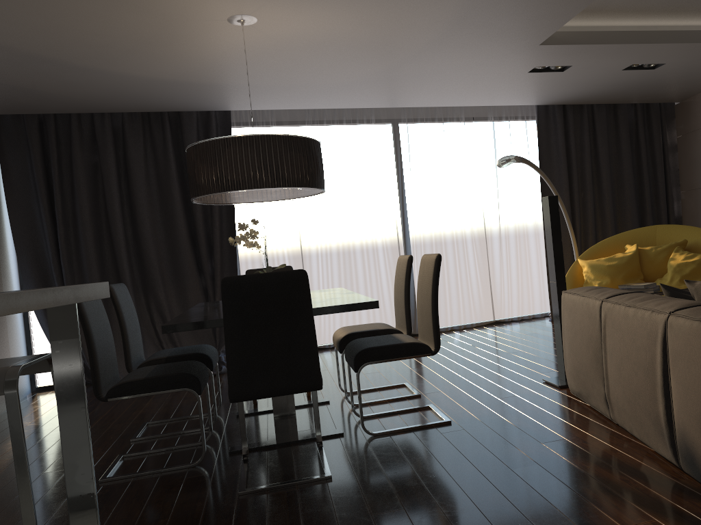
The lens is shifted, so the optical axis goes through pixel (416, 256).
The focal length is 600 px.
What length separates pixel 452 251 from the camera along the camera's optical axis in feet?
23.0

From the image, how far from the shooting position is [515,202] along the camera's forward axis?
728 centimetres

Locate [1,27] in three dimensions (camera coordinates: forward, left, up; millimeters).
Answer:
(3466, 2387, 1319)

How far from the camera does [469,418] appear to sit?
348 cm

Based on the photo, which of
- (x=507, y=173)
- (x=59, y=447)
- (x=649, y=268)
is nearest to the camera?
(x=59, y=447)

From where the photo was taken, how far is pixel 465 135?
23.2ft

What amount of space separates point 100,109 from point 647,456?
5.17 meters

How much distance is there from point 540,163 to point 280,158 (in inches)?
170

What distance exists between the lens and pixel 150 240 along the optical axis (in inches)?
227

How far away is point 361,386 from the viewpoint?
4.57m

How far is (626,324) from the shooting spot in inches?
108

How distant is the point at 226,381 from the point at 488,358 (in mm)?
2295

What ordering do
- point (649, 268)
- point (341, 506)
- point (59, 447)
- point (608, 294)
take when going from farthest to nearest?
1. point (649, 268)
2. point (59, 447)
3. point (608, 294)
4. point (341, 506)

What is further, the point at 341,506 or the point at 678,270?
the point at 678,270

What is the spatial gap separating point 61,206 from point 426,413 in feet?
13.3

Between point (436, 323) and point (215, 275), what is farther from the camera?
point (215, 275)

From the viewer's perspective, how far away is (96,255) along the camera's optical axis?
558cm

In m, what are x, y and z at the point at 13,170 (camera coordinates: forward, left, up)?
(5.49, 3.68, 0.78)

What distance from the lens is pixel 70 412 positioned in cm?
149

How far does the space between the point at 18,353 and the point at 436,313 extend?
13.9 ft

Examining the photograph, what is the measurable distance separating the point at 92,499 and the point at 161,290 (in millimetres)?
4603

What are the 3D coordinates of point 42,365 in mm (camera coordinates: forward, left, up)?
(1855, 1155, -336)

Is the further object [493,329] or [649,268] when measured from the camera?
[493,329]
